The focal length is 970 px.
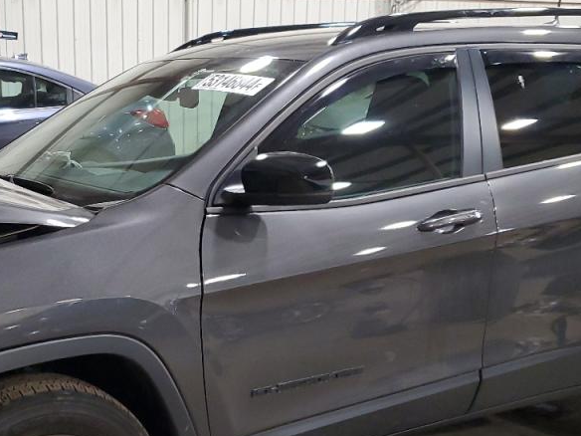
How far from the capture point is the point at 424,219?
3.21 metres

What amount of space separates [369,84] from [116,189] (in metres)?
0.90

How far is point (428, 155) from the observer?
10.9 feet

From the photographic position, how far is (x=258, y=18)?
44.5 feet

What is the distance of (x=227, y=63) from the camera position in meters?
3.50

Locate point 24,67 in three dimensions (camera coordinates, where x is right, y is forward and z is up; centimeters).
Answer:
(-231, 839, 131)

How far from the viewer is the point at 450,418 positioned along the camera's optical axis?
11.3ft

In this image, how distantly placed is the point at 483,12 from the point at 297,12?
10406mm

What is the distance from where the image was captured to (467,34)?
3542 millimetres

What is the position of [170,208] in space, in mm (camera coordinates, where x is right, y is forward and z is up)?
(-345, 2794, 27)

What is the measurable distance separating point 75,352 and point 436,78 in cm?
159

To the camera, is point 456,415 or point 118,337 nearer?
point 118,337

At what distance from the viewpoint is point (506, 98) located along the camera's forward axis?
355 cm

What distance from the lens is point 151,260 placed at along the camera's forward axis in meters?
2.70

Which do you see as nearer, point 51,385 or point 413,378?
point 51,385

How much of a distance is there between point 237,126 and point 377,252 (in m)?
0.59

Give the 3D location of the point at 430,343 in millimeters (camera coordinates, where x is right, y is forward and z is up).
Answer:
(460, 3273, -419)

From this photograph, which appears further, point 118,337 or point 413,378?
point 413,378

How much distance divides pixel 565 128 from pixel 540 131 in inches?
5.3

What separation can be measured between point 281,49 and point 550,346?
144 centimetres

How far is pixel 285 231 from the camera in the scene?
9.61 feet
